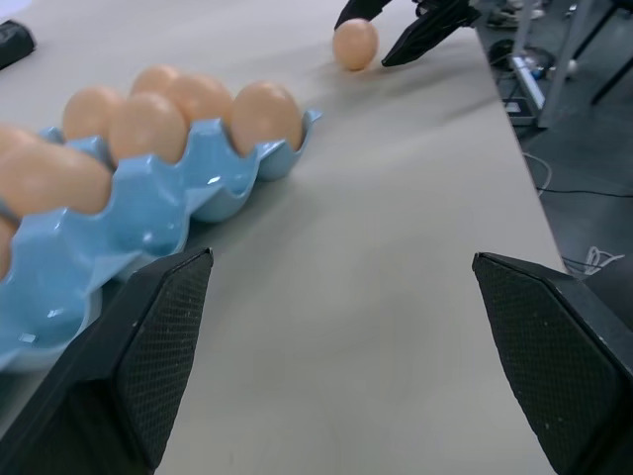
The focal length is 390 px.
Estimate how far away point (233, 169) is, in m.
0.187
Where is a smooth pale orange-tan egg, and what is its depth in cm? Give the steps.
Pixel: (148, 126)
Edge pixels: (109, 128), (187, 127)
Span in the image = sqrt((187 - 109)^2 + (128 - 127)^2) = 78 px
True span: about 3.7 cm
Distance from the camera = focal length * true span / span in the image = 390 * 3.7 / 78 = 18.5 cm
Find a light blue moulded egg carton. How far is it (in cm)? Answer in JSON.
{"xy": [66, 252], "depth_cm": 13.9}
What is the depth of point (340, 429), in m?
0.121
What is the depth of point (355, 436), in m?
0.119
